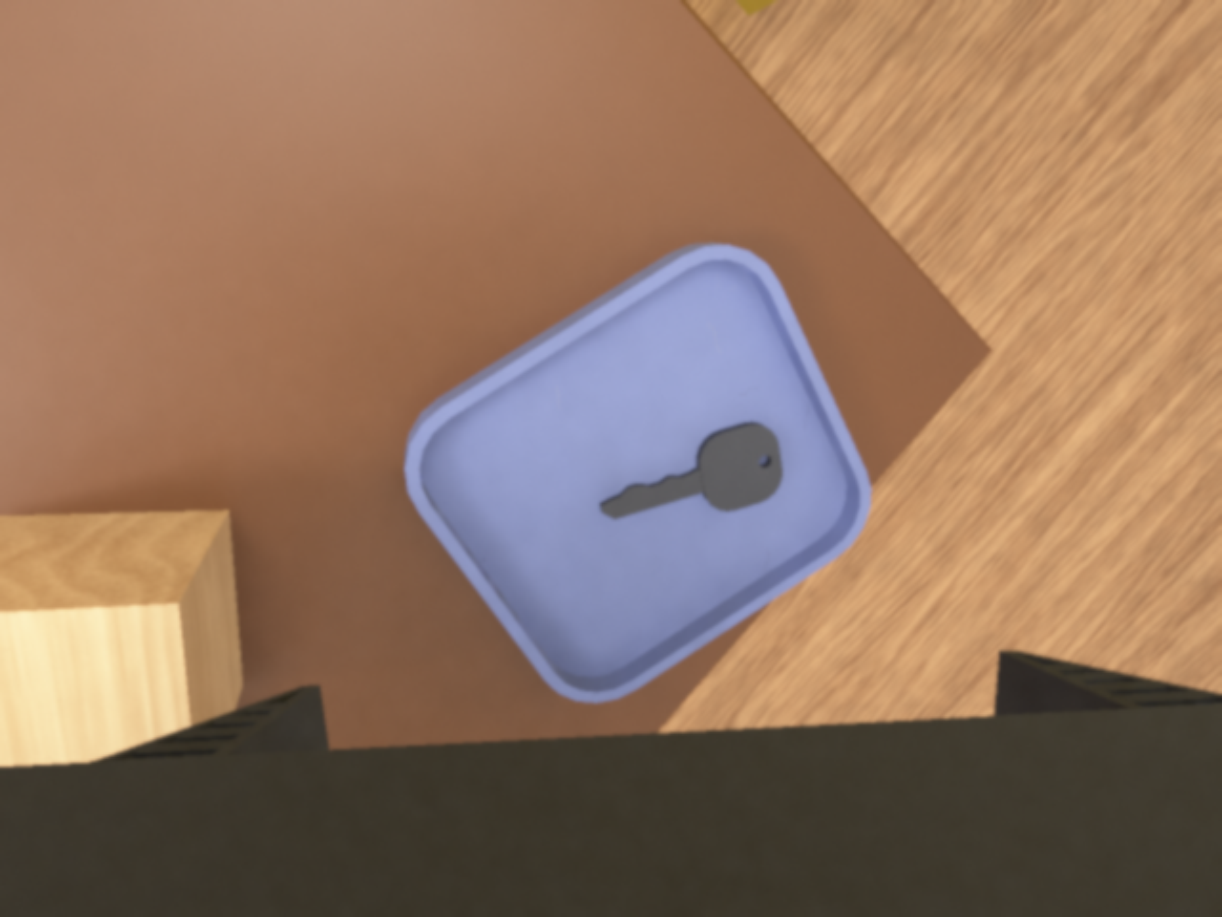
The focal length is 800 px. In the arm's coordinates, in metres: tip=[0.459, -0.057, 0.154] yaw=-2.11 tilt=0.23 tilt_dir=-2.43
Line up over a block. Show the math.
Block: pixel (113, 631)
Going straight down, the gripper lands at: (532, 454)
Gap right in the image ≈ -0.094 m
Gap up in the image ≈ -0.011 m
Image right, in the arm's axes = (cos(yaw), sin(yaw)) = (cos(-2.11), sin(-2.11)) = (-0.513, -0.858)
Image up, in the arm's axes = (-sin(yaw), cos(yaw)) = (0.858, -0.513)
Move = gap right × image right + gap up × image up = -0.094 × (-0.513, -0.858) + (-0.011) × (0.858, -0.513) = (0.039, 0.086) m
New position = tip + move = (0.459, -0.057) + (0.039, 0.086) = (0.498, 0.029) m
Distance to move = √(0.039² + 0.086²) = 0.094 m
Lined up to begin with (within 0.02 m)? 0.094 ≥ 0.02, so no
